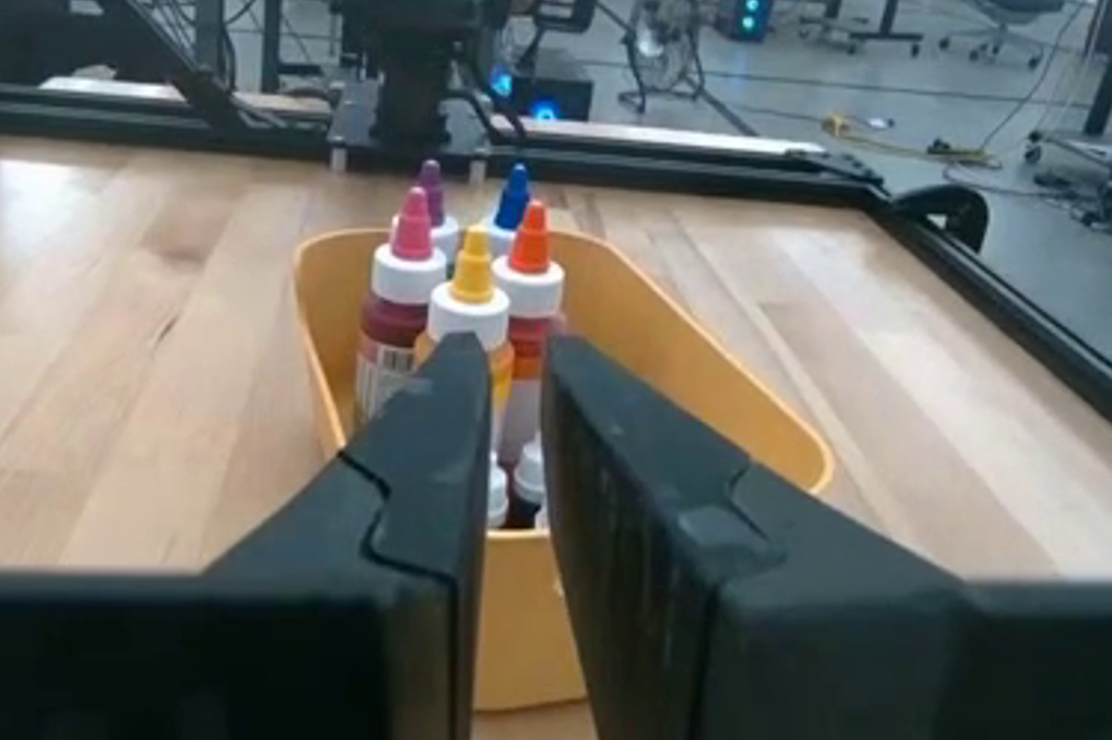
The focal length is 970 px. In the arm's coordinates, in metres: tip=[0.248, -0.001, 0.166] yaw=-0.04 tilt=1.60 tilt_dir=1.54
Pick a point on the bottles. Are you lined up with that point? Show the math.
Bottles: pixel (471, 289)
Spot straight below the gripper: below the picture
Error right in the picture ≈ 0.014 m
Error up in the picture ≈ 0.210 m
Picture right, in the arm's axes = (cos(yaw), sin(yaw)) = (cos(-0.04), sin(-0.04)) = (0.999, -0.040)
Picture up, in the arm's axes = (-sin(yaw), cos(yaw)) = (0.040, 0.999)
Move = error right × picture right + error up × picture up = 0.014 × (0.999, -0.040) + 0.210 × (0.040, 0.999) = (0.022, 0.209) m
Target = tip + move = (0.248, -0.001) + (0.022, 0.209) = (0.270, 0.208) m
Length of the move = √(0.022² + 0.209²) = 0.210 m
Lined up (within 0.02 m)? 0.210 ≥ 0.02, so no
